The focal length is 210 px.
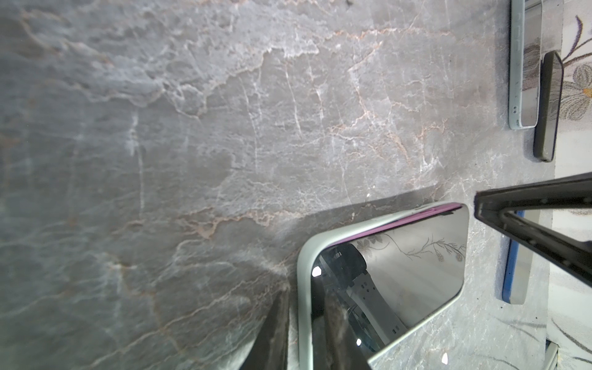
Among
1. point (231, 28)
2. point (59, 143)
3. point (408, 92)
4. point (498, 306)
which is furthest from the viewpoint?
point (498, 306)

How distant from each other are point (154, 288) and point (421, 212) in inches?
5.81

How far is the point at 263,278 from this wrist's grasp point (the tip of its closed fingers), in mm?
20

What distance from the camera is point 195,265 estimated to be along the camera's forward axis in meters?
0.078

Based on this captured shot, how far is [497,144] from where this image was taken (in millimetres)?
235

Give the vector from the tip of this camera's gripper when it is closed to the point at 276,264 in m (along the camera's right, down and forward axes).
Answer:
(-0.012, -0.015, 0.002)

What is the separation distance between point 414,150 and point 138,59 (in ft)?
0.519

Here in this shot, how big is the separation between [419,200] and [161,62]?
169 mm

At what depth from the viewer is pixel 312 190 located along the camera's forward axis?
0.343 feet

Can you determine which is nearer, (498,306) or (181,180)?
(181,180)

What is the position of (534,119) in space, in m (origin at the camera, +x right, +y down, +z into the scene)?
(0.307, -0.078, 0.273)

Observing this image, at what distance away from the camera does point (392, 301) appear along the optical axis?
125 mm

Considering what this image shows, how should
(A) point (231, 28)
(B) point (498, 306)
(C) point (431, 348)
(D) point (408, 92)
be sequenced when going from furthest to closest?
(B) point (498, 306) > (C) point (431, 348) > (D) point (408, 92) > (A) point (231, 28)

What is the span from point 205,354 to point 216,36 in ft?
0.380

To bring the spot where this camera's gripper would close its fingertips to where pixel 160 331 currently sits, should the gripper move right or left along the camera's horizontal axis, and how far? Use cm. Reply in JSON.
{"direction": "left", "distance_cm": 5.0}

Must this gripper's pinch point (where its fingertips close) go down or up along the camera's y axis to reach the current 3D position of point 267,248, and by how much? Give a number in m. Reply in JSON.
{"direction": "up", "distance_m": 0.023}

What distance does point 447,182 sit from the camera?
0.177 m

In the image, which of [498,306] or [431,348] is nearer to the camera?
[431,348]

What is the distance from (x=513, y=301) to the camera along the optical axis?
26.8cm

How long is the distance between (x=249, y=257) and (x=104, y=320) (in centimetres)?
4.8

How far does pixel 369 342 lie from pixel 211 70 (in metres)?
0.148

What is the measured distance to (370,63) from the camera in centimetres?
12.2

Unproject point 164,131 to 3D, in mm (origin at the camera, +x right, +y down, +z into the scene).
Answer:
(-48, -17, 71)

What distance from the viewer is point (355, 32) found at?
0.377 ft

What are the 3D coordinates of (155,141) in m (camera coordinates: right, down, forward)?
(-0.050, -0.013, 0.070)

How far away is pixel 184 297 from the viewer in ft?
0.252

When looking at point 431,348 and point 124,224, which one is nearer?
point 124,224
